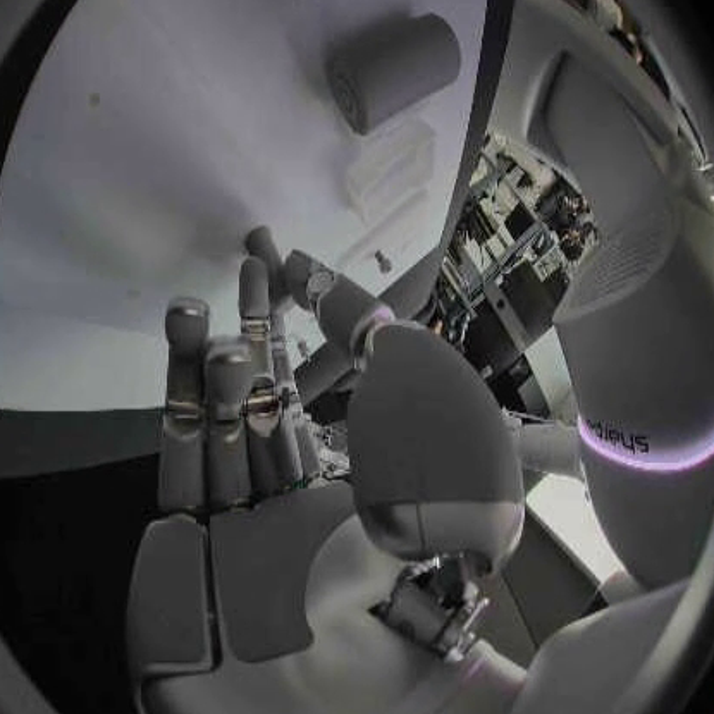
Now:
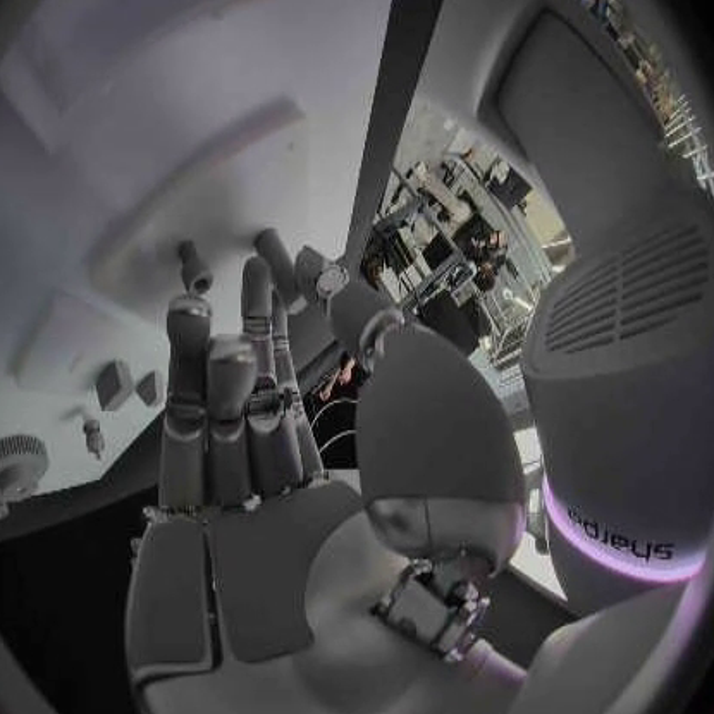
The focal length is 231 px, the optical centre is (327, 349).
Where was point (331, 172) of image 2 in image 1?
[436, 207]
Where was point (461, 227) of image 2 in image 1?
[545, 193]
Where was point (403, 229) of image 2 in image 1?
[484, 201]
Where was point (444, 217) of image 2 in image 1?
[527, 183]
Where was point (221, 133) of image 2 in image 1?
[398, 207]
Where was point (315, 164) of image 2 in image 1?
[429, 206]
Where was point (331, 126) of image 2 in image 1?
[437, 189]
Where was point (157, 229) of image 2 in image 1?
[368, 245]
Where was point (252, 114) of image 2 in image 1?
[409, 198]
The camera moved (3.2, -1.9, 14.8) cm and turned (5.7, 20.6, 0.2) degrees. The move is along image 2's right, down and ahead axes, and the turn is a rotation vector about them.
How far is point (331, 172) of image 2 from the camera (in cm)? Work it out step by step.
Same point in image 1: (436, 207)
Lens distortion: too large to triangulate
Depth ≈ 13.3 cm
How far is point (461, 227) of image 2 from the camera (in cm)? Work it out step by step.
Same point in image 1: (545, 193)
Lens distortion: too large to triangulate
Depth ≈ 214.7 cm
